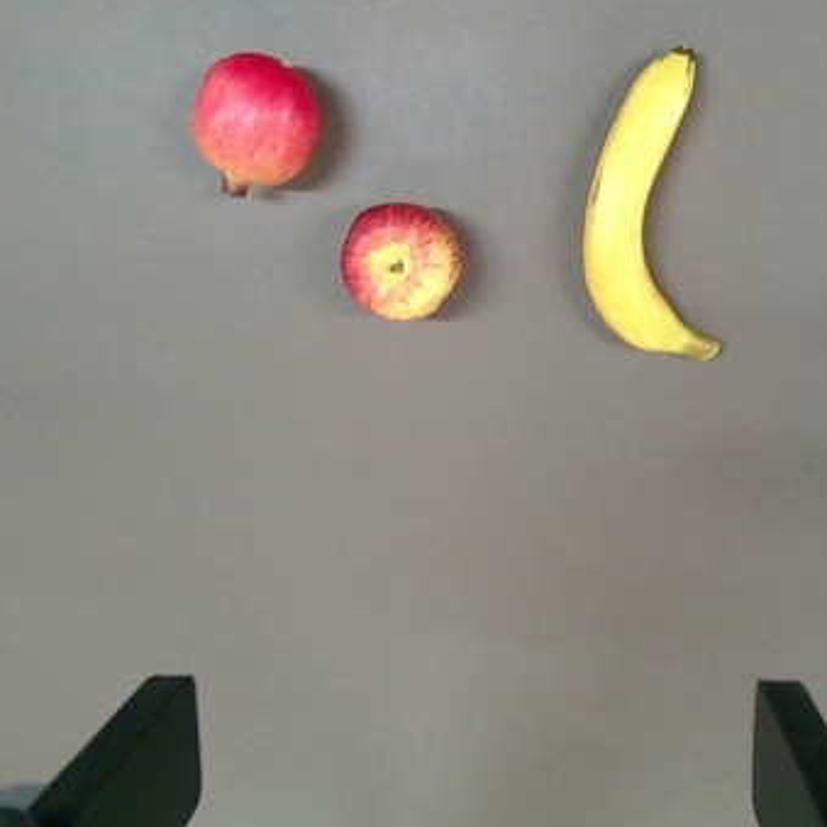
[request] Which way do you tap the banana, right or left in this view, to close the gap between it and the red-yellow apple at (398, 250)? Answer in JSON.
[reply] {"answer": "left"}
[request] To swap the red-yellow apple and the banana, which way should someone at the camera slide the banana, left or right? Answer in JSON.
[reply] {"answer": "left"}
